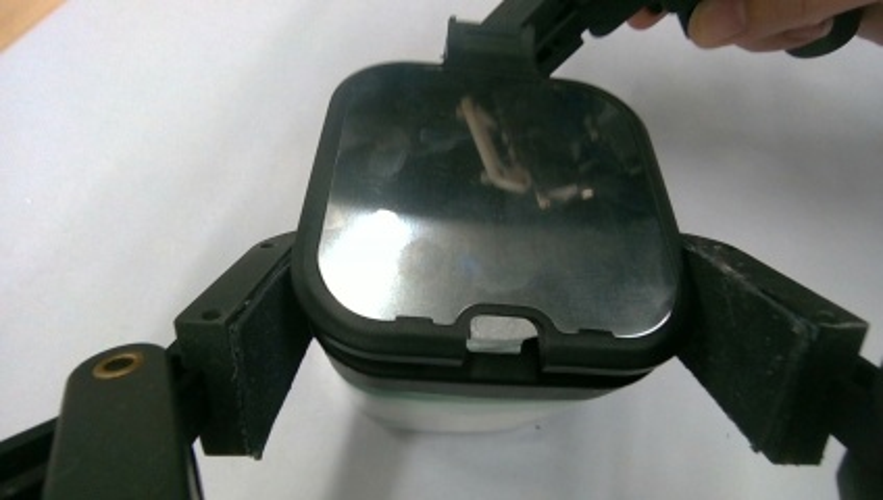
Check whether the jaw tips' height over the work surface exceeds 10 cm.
No.
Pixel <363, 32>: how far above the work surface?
0.0 cm.
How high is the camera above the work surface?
16.8 cm.
